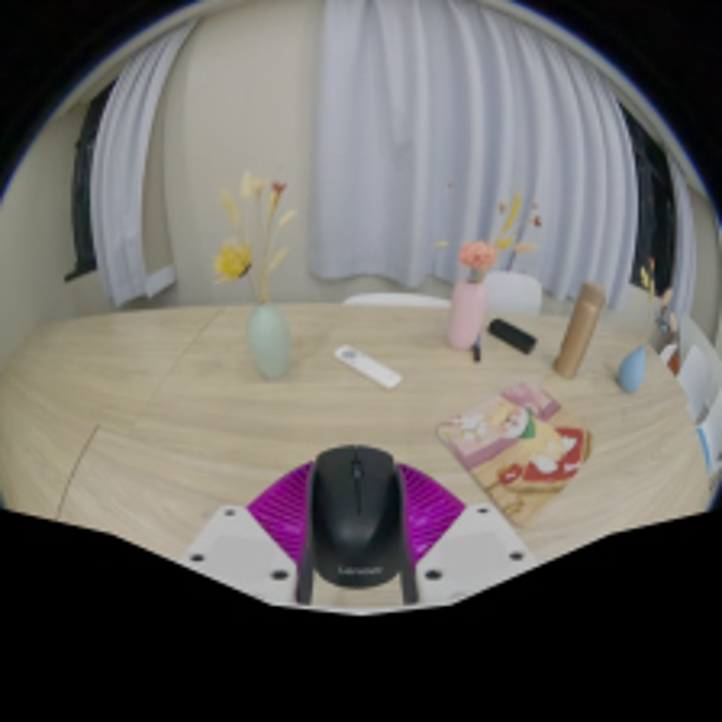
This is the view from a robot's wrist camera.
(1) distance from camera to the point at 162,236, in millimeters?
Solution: 885
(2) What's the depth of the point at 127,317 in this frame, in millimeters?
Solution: 700
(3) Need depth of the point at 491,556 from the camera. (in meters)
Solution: 0.065
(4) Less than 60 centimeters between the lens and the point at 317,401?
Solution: yes
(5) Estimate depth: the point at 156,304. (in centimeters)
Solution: 112.8
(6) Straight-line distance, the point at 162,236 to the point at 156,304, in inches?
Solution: 15.6
